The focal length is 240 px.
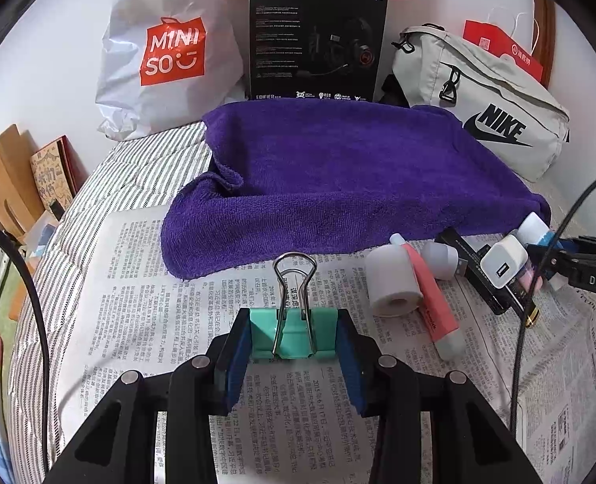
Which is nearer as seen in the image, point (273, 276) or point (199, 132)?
point (273, 276)

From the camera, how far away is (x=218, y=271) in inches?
5.61

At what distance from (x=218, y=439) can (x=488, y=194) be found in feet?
1.070

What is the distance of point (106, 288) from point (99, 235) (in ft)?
0.201

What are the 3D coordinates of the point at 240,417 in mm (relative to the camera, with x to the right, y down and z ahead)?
(-26, 80, 88)

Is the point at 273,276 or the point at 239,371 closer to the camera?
the point at 239,371

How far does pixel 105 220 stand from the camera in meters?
0.167

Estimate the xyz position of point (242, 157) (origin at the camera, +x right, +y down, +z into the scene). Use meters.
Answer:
(-0.052, -0.080, 0.216)

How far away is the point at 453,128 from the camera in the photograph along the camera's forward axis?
28.1 cm

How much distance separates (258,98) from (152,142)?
18.0cm

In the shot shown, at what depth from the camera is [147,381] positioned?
2.44 inches

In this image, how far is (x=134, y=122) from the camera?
0.858ft

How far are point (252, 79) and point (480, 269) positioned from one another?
0.384m

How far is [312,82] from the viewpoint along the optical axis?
332 millimetres

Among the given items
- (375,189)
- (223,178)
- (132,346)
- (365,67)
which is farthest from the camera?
(365,67)

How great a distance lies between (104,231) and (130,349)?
0.113m

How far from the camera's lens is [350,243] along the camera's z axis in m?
0.151

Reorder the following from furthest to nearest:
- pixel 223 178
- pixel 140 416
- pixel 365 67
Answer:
pixel 365 67 → pixel 223 178 → pixel 140 416

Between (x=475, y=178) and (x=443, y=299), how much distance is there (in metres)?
0.212

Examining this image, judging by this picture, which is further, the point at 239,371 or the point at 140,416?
the point at 239,371

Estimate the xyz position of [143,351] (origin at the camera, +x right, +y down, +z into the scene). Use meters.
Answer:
(-0.085, 0.059, 0.104)

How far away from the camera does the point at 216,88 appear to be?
10.98 inches

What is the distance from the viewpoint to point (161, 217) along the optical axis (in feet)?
0.559
